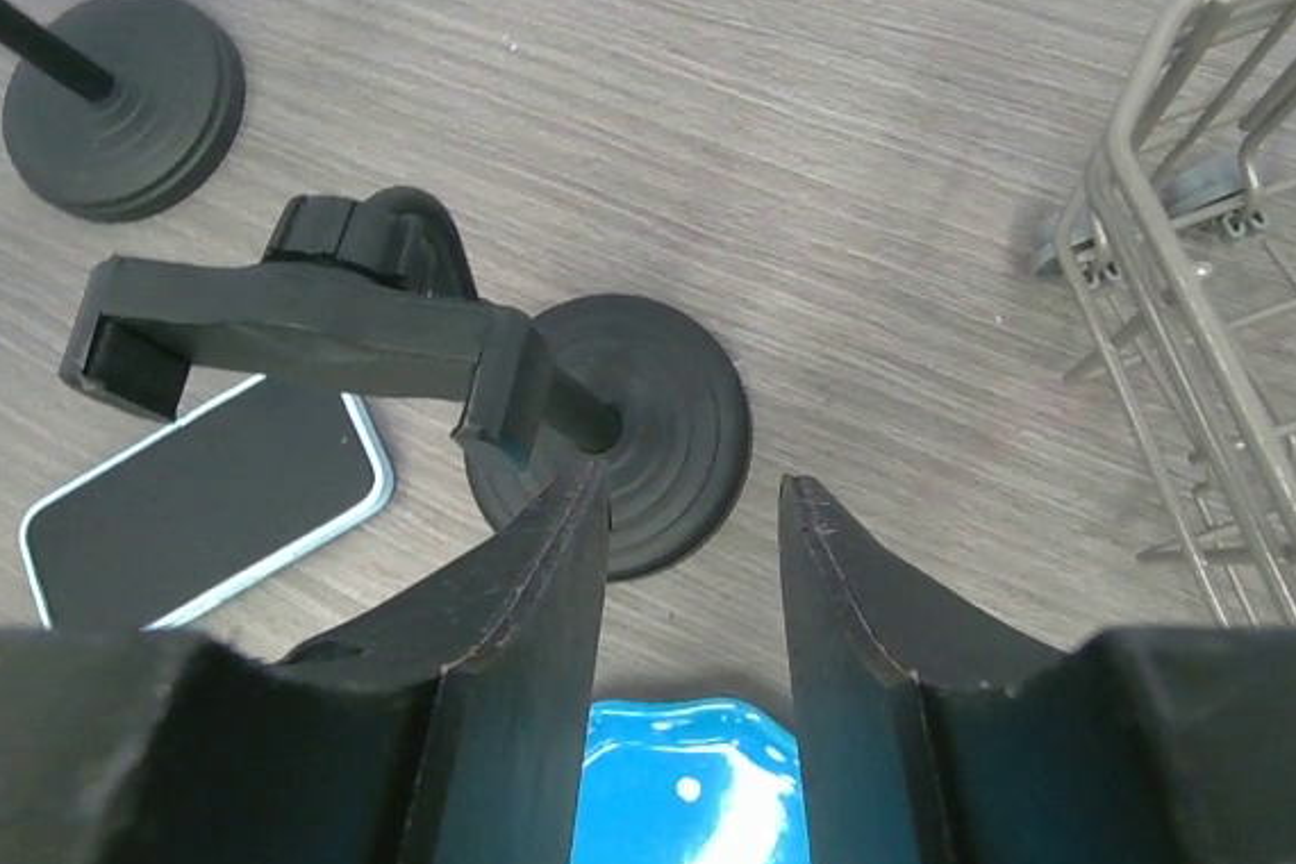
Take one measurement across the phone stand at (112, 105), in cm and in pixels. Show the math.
Physical size ~ 10.8 cm
Opposite edges: (6, 100), (242, 113)
Apparent size = sqrt((242 - 6)**2 + (113 - 100)**2) = 236 px
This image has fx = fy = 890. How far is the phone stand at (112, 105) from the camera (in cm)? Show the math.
Depth = focal length * physical size / apparent size = 890 * 10.8 / 236 = 40.7 cm
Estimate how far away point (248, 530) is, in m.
0.351
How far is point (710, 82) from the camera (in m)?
0.380
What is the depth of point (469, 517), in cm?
35.2
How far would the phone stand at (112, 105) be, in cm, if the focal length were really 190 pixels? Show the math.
Depth = focal length * physical size / apparent size = 190 * 10.8 / 236 = 8.7 cm
